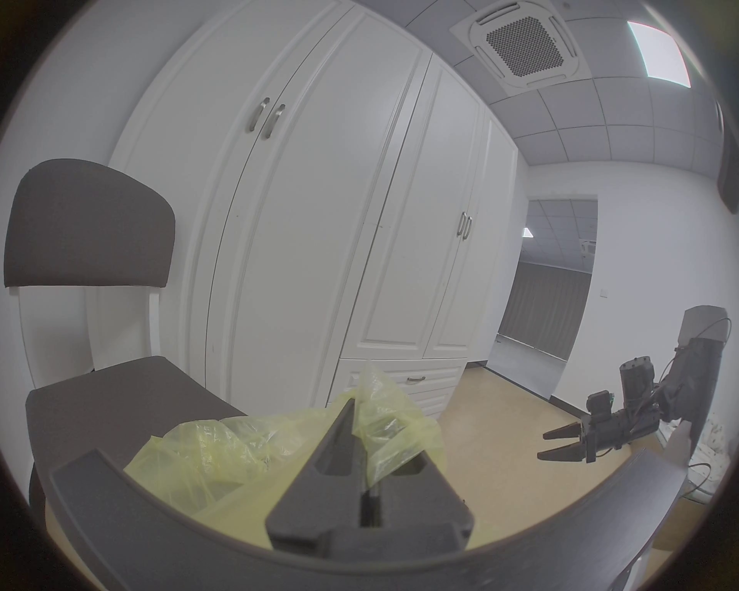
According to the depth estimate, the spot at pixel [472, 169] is 0.730 meters from the camera.
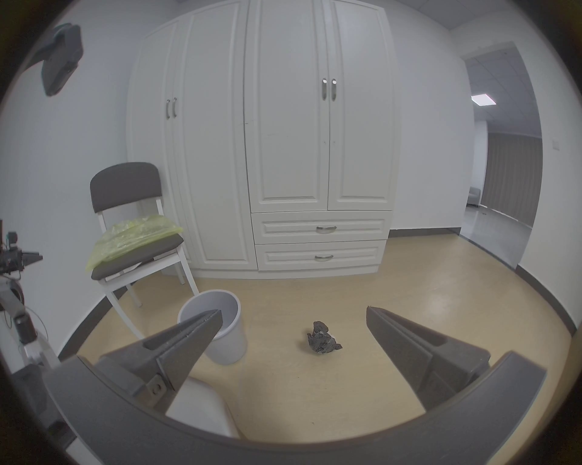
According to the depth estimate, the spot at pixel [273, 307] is 0.777 meters from the camera.
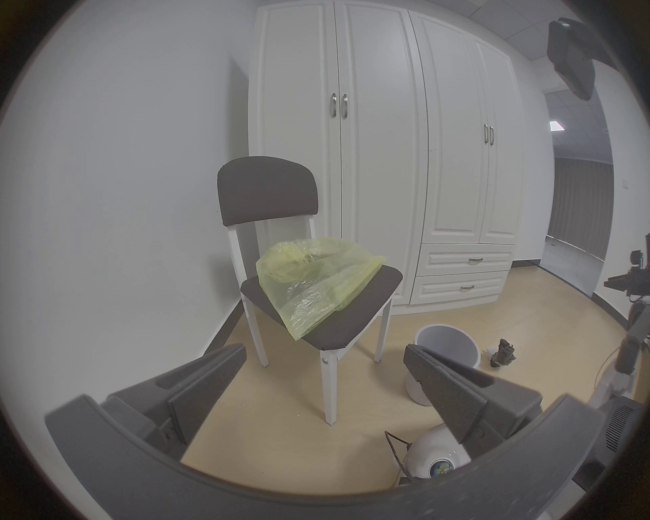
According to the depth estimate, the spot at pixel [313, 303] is 0.326 meters from the camera.
